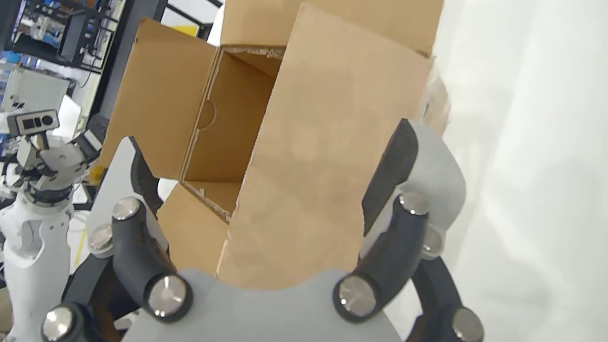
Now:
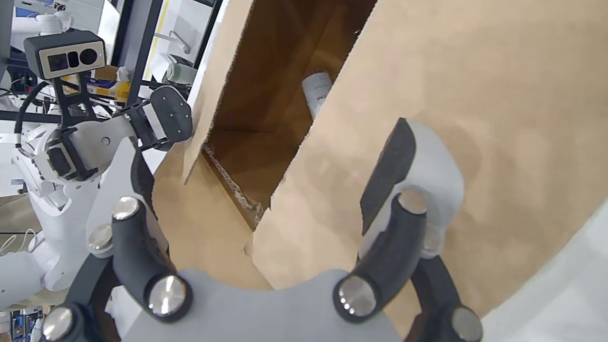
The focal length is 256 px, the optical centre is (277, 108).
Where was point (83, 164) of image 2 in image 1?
hidden
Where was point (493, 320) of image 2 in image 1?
hidden
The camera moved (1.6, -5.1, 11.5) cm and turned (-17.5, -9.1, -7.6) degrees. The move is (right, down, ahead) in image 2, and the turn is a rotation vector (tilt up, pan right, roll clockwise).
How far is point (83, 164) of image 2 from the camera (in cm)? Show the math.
Same point in image 1: hidden, so can't triangulate
Estimated depth ≈ 23.4 cm
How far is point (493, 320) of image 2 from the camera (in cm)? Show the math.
Same point in image 1: hidden, so can't triangulate
Estimated depth ≈ 21.6 cm
